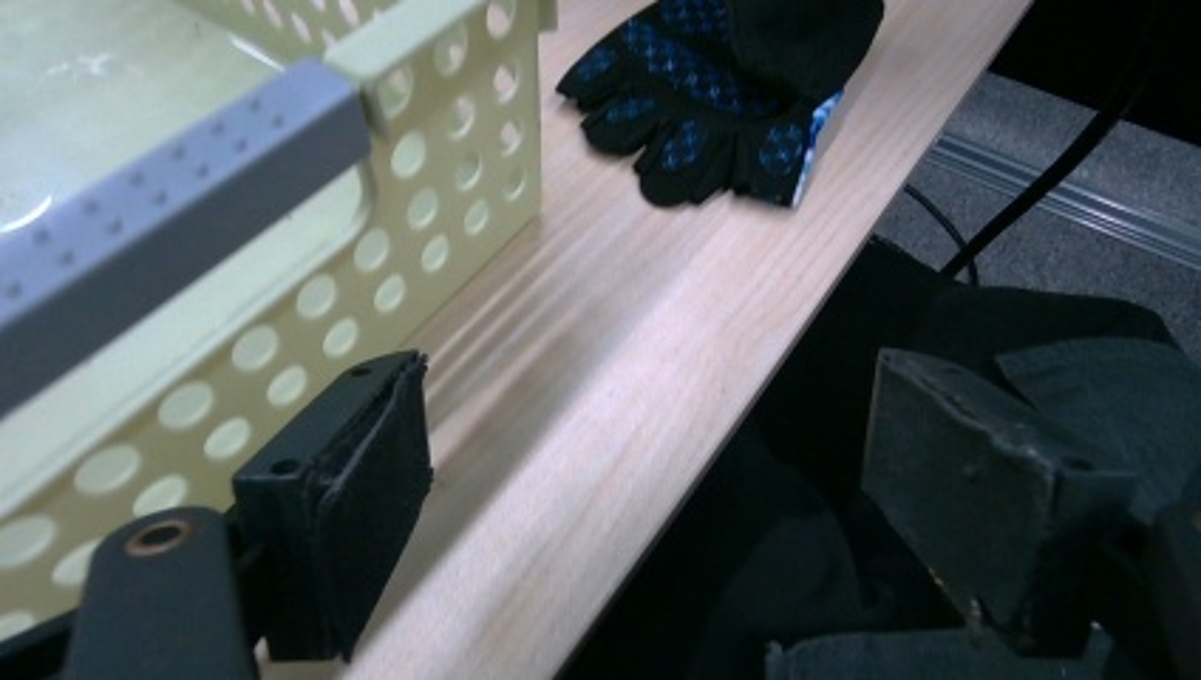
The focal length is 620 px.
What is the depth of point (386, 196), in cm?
12.4
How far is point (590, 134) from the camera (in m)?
0.203
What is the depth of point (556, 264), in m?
0.177
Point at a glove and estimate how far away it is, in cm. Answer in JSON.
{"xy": [723, 120], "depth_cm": 19.8}
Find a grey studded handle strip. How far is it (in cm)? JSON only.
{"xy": [126, 242], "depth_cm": 7.2}
